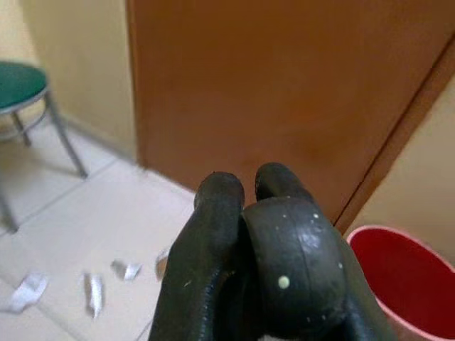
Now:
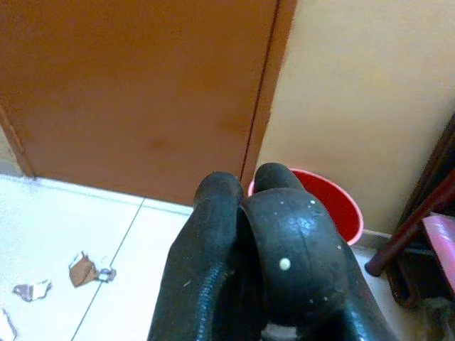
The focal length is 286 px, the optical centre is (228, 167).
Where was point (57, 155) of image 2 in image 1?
[168, 156]
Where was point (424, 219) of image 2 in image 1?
out of view
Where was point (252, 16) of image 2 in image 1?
[402, 71]
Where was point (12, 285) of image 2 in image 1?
[111, 260]
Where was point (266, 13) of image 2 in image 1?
[420, 70]
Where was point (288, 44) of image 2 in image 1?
[435, 104]
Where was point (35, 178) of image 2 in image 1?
[144, 170]
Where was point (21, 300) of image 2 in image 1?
[115, 277]
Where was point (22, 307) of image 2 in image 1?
[115, 283]
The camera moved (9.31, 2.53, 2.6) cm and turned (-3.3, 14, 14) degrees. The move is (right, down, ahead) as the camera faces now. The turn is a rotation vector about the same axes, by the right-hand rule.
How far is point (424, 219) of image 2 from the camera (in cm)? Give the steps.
Match in image 1: out of view, so can't triangulate
Estimated depth ≈ 77.3 cm
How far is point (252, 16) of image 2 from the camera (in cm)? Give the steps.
Match in image 1: (402, 71)
Lens distortion: small
Without the rotation = (402, 71) rotated by (3.3, -14, -14) degrees = (294, 34)
Shift in x = 294 − 252 = 42 px
Pixels from centre = 294 − 228 = 66 px
Depth = (focal length × move right − pixels from centre × move ahead) ÷ shift = (286 × 9.31 − 66 × 2.6) ÷ 42 = (2662.66 − 171.6) ÷ 42 = 2491.06 ÷ 42 = 59.3 cm
